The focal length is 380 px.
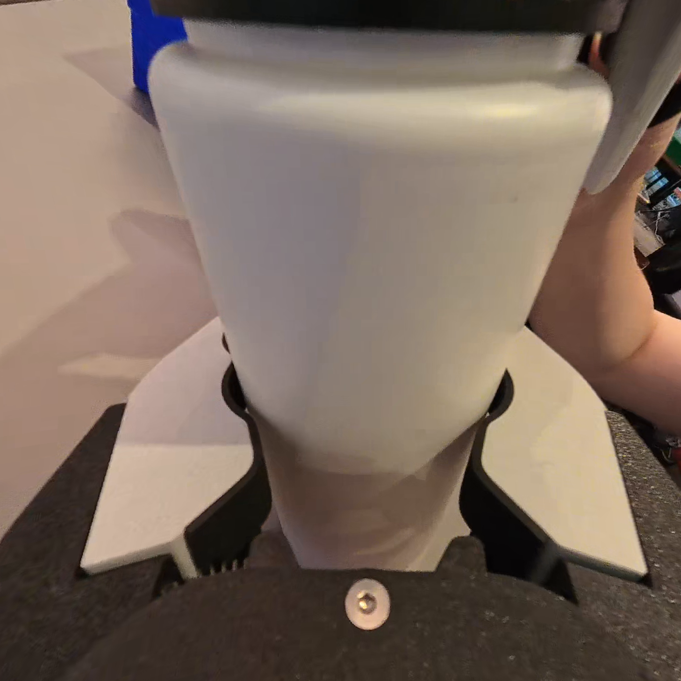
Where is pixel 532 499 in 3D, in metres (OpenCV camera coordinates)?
(0.035, 0.028, 0.065)

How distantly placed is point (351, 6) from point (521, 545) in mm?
79

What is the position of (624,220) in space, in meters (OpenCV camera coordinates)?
(0.203, -0.085, 0.248)

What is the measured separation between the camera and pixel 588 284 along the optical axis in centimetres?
29.6

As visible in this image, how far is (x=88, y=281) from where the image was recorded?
0.676 feet

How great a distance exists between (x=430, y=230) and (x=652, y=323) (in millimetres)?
400

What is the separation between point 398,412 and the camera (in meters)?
0.074

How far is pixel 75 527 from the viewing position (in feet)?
0.214

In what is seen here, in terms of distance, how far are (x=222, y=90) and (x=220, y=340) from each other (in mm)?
75

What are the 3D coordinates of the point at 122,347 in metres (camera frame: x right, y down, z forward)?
(-0.105, 0.004, 0.196)

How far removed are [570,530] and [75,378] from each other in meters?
0.197

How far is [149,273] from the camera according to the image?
224mm

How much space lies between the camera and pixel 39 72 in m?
0.264

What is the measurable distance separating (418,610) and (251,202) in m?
0.059

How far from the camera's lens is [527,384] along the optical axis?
9.0 centimetres

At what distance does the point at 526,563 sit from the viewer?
62 mm

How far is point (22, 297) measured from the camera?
0.188 meters

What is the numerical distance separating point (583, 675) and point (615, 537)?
0.081 ft
